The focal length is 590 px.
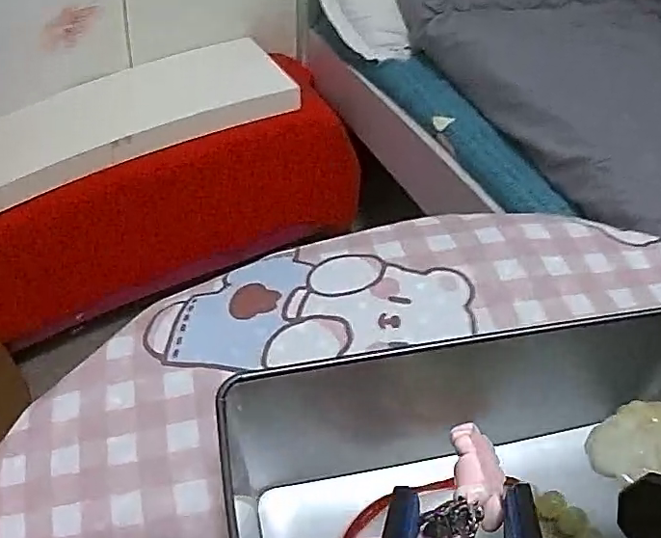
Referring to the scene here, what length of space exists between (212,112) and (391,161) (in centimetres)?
32.9

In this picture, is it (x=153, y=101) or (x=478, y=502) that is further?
(x=153, y=101)

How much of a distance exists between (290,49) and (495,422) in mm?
1279

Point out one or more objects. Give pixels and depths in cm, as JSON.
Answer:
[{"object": "round table", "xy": [73, 494], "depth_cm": 18.9}, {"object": "silver clasp", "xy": [450, 522], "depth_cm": 10.5}, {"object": "open grey metal tin", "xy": [304, 402], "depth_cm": 15.4}]

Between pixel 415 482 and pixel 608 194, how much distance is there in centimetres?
61.1

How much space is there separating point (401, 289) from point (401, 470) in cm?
8.2

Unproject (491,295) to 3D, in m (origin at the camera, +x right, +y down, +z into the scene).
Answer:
(0.067, 0.011, 0.244)

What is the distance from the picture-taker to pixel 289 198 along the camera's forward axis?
1137 millimetres

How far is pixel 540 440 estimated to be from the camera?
7.67 inches

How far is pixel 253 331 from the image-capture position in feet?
0.771

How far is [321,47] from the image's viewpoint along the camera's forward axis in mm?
1205

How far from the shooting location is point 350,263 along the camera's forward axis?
258 mm

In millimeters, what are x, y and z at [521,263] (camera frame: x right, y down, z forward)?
(85, -3, 258)

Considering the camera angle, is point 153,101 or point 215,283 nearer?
point 215,283

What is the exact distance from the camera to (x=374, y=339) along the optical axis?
0.750ft

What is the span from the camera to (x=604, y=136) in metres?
0.740

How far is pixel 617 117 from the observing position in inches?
30.46
